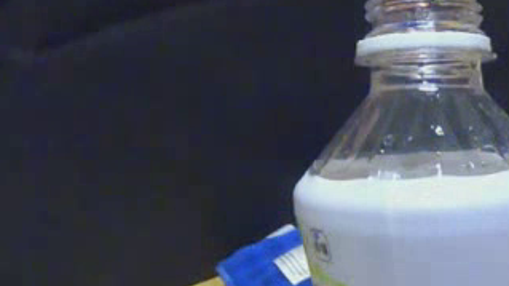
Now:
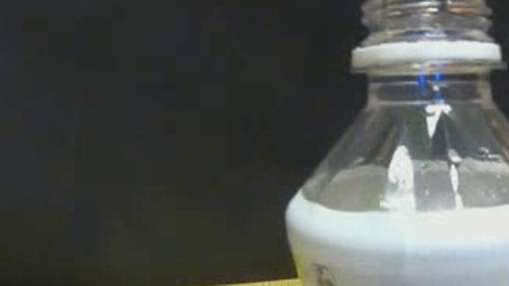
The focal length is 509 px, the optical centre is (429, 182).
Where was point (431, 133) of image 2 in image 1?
moved
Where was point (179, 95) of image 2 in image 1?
[86, 174]
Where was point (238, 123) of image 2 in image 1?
[140, 185]
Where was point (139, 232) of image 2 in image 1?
out of view
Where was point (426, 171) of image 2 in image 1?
moved
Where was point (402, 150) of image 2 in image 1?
moved
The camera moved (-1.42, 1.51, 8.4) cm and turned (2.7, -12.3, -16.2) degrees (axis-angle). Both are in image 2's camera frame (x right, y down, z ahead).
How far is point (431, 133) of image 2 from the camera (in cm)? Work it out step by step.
Match in image 1: it moved, so can't triangulate
Estimated depth: about 9.3 cm
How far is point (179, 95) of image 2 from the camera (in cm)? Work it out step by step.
Match in image 1: (86, 174)
Lens distortion: too large to triangulate
Estimated depth: about 35.3 cm
